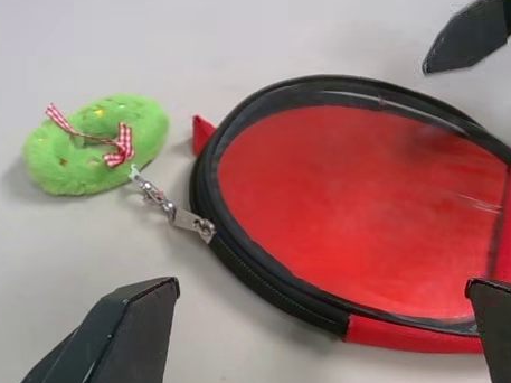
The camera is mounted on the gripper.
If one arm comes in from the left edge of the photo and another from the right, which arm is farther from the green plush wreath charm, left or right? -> right
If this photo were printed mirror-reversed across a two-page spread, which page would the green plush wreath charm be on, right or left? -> right
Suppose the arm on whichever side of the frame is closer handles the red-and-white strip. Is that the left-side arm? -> yes
